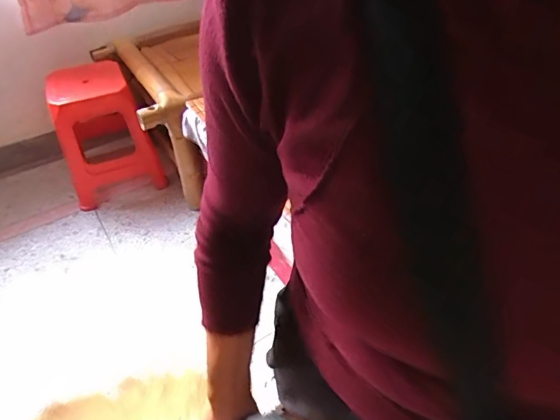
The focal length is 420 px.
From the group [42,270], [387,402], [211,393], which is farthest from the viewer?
[42,270]

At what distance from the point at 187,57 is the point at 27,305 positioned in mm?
1043

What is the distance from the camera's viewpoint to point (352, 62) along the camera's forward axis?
7.60 inches

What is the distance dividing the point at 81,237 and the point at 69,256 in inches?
3.69

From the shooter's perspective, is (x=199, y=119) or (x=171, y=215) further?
(x=171, y=215)

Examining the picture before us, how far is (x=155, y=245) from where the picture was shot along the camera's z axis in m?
1.582

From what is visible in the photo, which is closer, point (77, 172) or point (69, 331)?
point (69, 331)

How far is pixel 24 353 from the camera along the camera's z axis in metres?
1.309

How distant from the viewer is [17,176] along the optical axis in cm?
180.1

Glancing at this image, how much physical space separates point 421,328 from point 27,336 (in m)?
1.468

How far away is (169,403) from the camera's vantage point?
98.1 centimetres

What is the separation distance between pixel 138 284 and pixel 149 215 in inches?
10.95

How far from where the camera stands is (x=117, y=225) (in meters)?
1.618

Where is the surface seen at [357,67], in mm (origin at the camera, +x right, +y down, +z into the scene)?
(35, -65, 192)

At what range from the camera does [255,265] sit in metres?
0.474

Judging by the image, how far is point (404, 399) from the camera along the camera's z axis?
0.290 metres

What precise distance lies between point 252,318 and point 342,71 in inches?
14.04

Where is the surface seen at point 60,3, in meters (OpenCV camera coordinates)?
(-0.776, -0.730, 1.504)

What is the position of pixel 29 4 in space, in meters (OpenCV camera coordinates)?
(-0.814, -0.667, 1.379)

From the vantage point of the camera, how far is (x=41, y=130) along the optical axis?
186.1cm

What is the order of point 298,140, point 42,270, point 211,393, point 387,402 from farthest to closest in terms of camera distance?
point 42,270
point 211,393
point 387,402
point 298,140

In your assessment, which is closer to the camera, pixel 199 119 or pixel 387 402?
pixel 387 402

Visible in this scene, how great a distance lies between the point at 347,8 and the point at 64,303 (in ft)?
4.973
